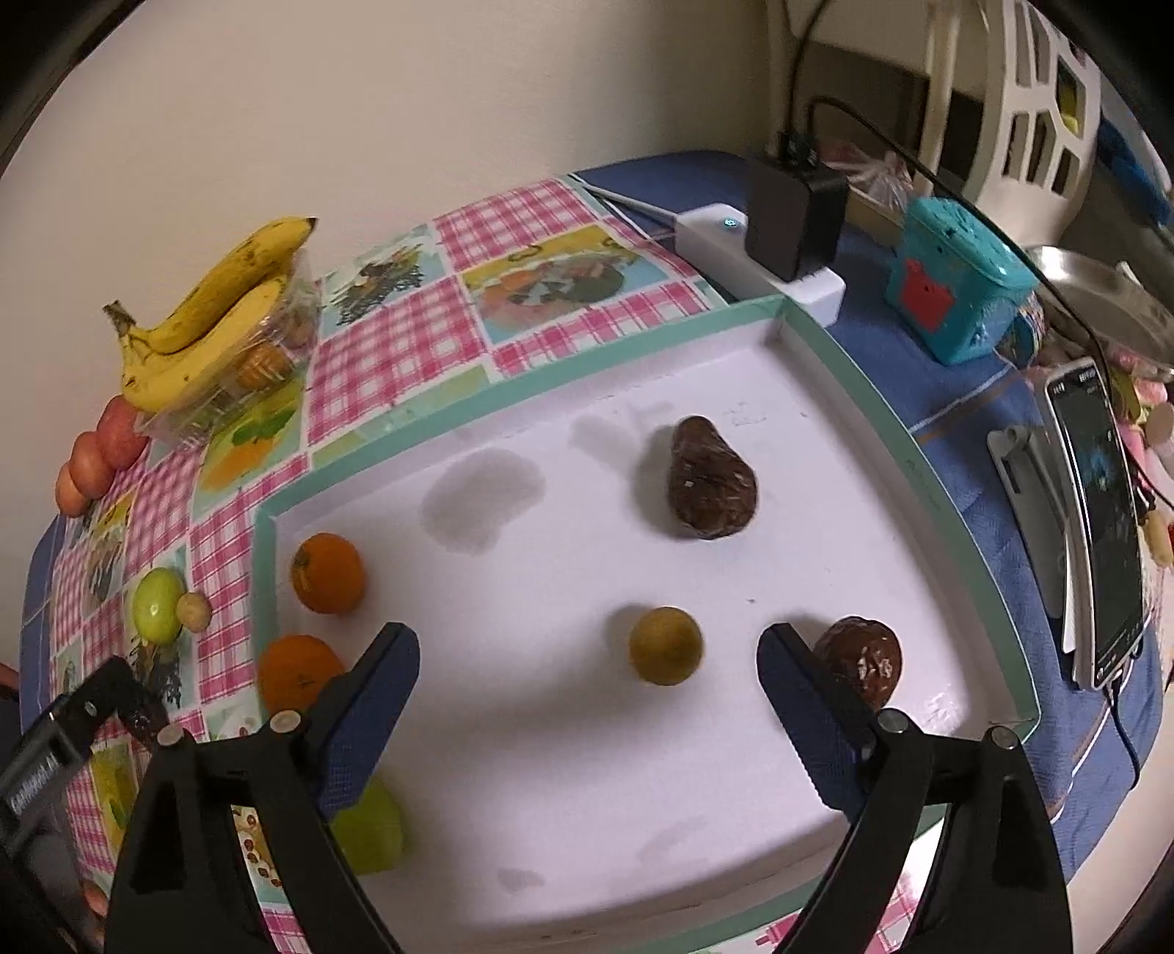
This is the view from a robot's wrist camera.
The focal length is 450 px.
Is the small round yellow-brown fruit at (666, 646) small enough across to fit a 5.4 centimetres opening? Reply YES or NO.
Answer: YES
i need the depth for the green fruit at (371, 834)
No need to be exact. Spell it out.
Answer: Eleven centimetres
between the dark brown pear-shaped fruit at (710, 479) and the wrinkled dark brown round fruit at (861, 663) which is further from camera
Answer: The dark brown pear-shaped fruit
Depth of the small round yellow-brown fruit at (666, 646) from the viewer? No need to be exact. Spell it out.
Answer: Fourteen centimetres
